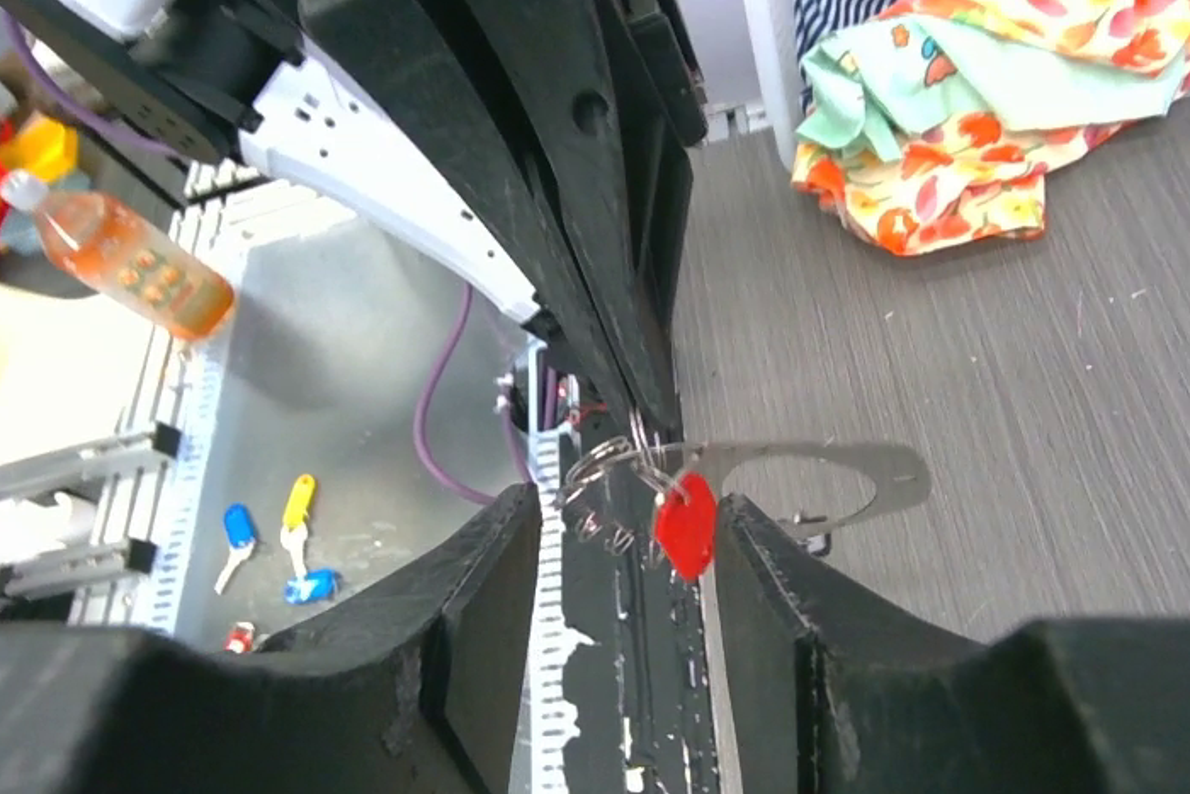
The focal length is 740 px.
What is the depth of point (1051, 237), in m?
0.545
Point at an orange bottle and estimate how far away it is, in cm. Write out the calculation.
Position in the image: (104, 243)
Endpoints: (89, 287), (137, 214)
Size in the image = √((137 - 89)² + (287 - 214)²) = 87 px
Actual size ≈ 7.8 cm
Depth = focal length · actual size / size in the image = 740 · 7.8 / 87 = 66.3 cm
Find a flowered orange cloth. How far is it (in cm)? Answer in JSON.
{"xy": [956, 194], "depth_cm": 52.4}
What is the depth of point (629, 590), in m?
0.529
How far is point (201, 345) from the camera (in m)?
0.767
